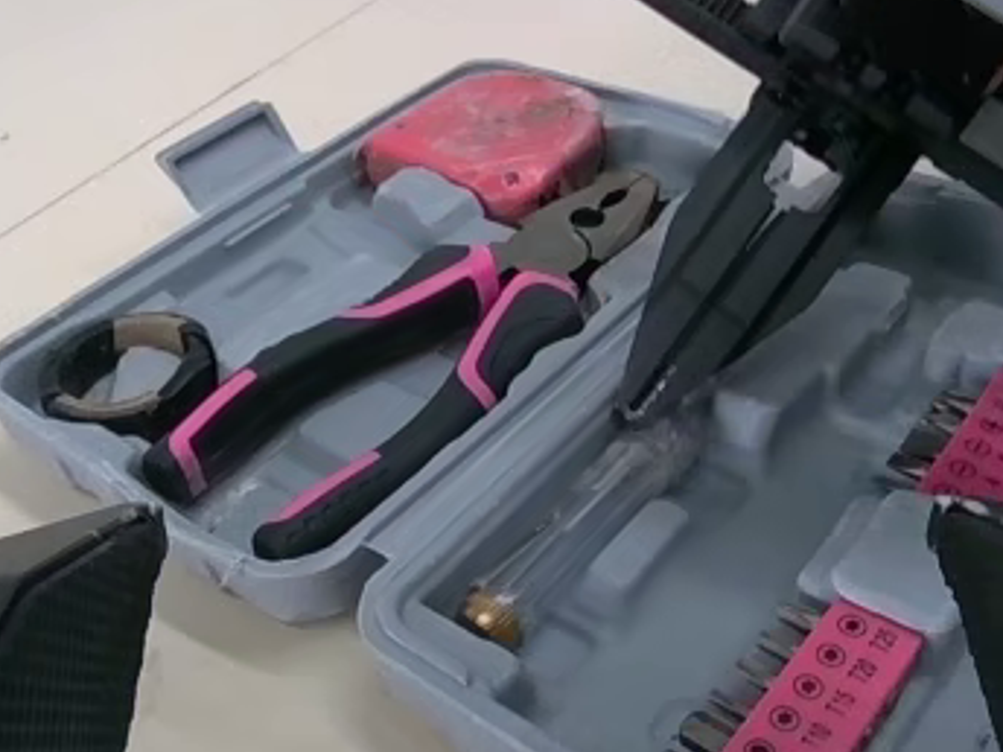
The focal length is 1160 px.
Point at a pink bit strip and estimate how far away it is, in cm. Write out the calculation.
Pixel: (832, 692)
Edge pixels: (772, 683), (861, 745)
Size in the image = sqrt((861 - 772)**2 + (745 - 683)**2) = 108 px
Actual size ~ 1.7 cm
Distance = focal length * actual size / size in the image = 1160 * 1.7 / 108 = 18.3 cm
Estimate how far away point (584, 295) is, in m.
0.280
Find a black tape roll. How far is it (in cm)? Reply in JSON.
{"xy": [94, 354], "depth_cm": 28.7}
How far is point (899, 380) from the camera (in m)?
0.253
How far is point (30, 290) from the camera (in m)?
0.357
